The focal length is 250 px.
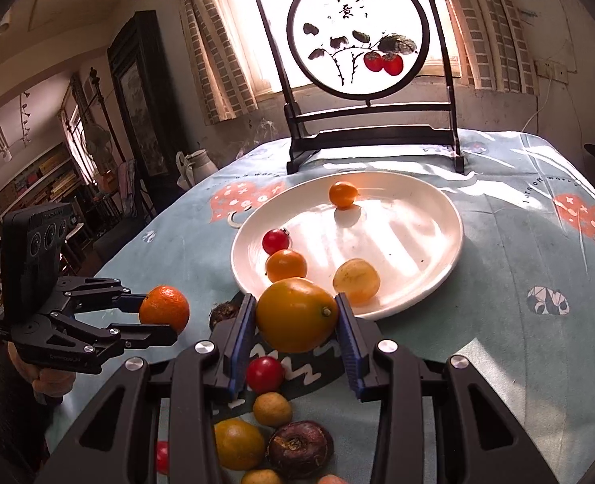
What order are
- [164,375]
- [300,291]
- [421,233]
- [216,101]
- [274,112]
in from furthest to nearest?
[274,112], [216,101], [421,233], [300,291], [164,375]

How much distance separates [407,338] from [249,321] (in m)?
0.133

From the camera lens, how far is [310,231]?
31.0cm

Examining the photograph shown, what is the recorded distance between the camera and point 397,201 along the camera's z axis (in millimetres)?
311

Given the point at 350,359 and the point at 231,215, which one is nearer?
the point at 350,359

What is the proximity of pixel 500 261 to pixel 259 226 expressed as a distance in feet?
0.950

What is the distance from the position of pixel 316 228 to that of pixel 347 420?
0.228 metres

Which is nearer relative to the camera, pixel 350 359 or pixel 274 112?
pixel 350 359

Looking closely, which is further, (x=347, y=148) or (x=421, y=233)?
(x=347, y=148)

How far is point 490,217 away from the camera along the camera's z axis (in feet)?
0.766

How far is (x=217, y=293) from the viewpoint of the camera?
27.3 centimetres

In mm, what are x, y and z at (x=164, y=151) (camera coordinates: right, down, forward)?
(-896, -603, 1409)

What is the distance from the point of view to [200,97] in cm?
111.8

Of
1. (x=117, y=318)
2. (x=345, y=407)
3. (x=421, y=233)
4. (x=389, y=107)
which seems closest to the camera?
(x=345, y=407)

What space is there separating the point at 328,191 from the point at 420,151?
0.265 m

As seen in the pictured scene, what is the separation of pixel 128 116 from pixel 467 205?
81.94 inches

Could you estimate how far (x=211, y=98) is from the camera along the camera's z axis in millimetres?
1006

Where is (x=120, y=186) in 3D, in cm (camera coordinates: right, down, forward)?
(-153.8, -47.0, 169.5)

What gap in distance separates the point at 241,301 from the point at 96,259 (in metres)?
3.089

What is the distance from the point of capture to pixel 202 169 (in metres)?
1.035

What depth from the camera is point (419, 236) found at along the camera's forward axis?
0.248 m

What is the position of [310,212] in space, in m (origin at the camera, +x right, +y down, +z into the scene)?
(0.019, -0.042, 0.346)

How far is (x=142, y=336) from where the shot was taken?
0.142 metres
